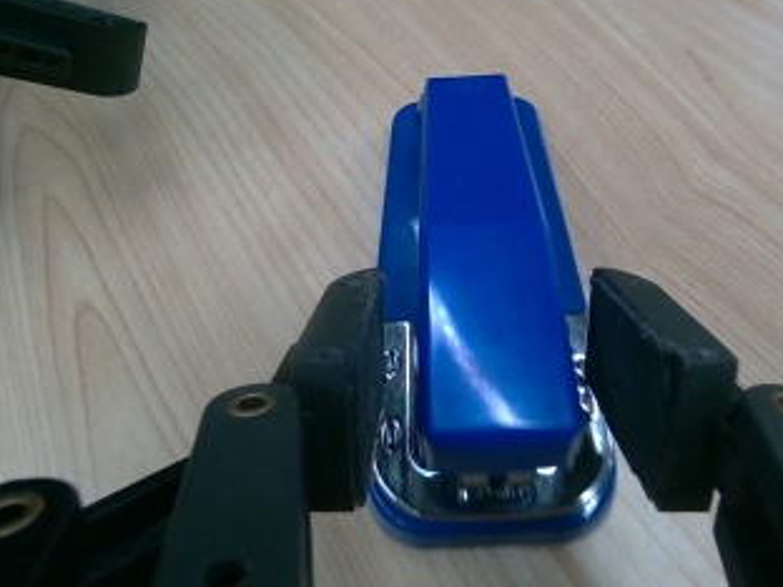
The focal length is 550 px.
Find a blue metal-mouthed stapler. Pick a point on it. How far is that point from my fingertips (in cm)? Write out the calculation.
Where the fingertips would meet: pixel (488, 317), depth ≈ 11.2 cm
Blue metal-mouthed stapler: pixel (493, 457), depth ≈ 9.9 cm
Ahead = object depth - fingertip depth = 9.9 - 11.2 = -1.3 cm
Right of the fingertips ≈ 0.0 cm
Down from the fingertips ≈ 2.5 cm
Total distance = sqrt(ahead^2 + right^2 + down^2) = sqrt((-1.3)^2 + 0.0^2 + 2.5^2) = 2.8 cm
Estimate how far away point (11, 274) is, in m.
0.167
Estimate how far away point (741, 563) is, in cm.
6.4
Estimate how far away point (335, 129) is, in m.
0.192
